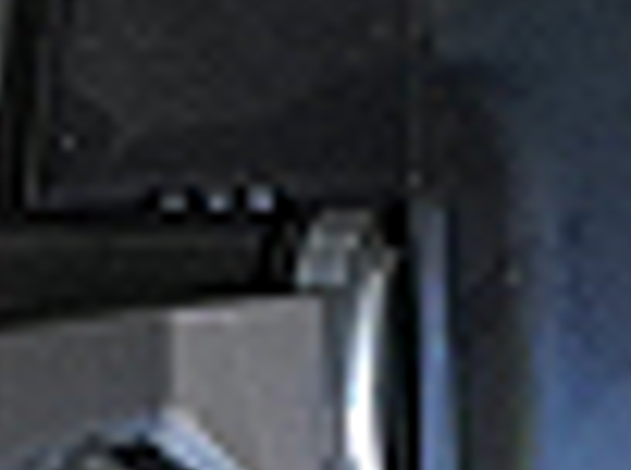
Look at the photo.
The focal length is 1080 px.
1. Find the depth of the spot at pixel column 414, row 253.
0.380 metres
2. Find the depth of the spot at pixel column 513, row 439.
0.400 metres
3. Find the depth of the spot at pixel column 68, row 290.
0.356 metres
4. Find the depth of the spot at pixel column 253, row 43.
0.477 metres
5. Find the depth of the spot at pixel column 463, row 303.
0.408 metres
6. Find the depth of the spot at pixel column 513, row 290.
0.406 metres
